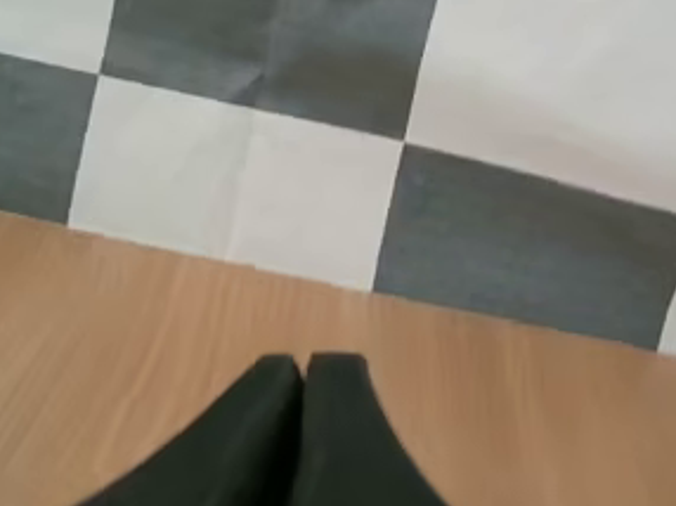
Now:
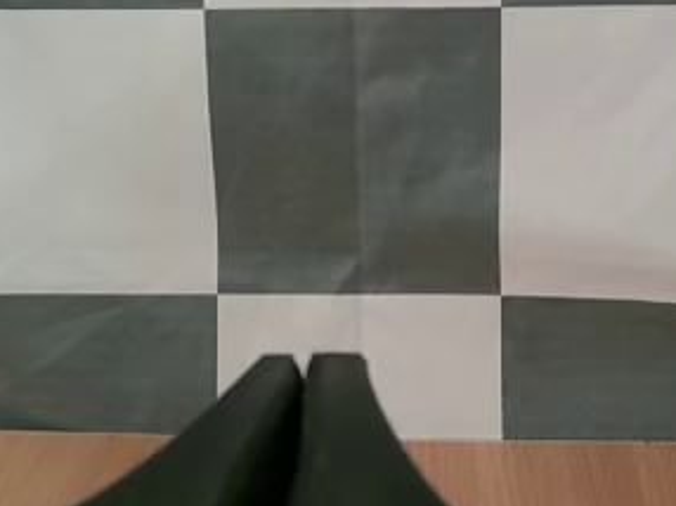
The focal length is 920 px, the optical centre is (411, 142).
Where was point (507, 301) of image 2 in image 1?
[408, 149]
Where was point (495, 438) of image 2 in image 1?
[363, 289]
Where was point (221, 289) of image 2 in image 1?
[103, 70]
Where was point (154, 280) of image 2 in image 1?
[31, 43]
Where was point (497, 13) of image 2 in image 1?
out of view
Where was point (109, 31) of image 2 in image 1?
out of view
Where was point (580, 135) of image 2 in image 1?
out of view
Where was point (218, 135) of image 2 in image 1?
out of view
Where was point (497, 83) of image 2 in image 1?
out of view
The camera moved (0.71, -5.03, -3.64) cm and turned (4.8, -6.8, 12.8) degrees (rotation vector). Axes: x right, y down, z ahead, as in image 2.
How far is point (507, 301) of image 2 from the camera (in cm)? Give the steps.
In image 1: (408, 149)
Lens distortion: small
Without the rotation = (408, 149) rotated by (-4.8, 6.8, -12.8) degrees = (527, 214)
Parallax in y = 214 - 301 = -87 px
Pixels from centre = 214 - 142 = 72 px
Depth = (focal length * move down - pixels from centre * move ahead) / parallax = (920 * (-5.03) - 72 * (-3.64)) / (-87) = (-4627.6 - (-262.08)) / (-87) = -4365.52 / (-87) = 50.2 cm
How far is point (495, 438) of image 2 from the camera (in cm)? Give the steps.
In image 1: (363, 289)
Lens distortion: small
Without the rotation = (363, 289) rotated by (-4.8, 6.8, -12.8) degrees = (515, 364)
Parallax in y = 364 - 438 = -74 px
Pixels from centre = 364 - 142 = 222 px
Depth = (focal length * move down - pixels from centre * move ahead) / parallax = (920 * (-5.03) - 222 * (-3.64)) / (-74) = (-4627.6 - (-808.08)) / (-74) = -3819.52 / (-74) = 51.6 cm
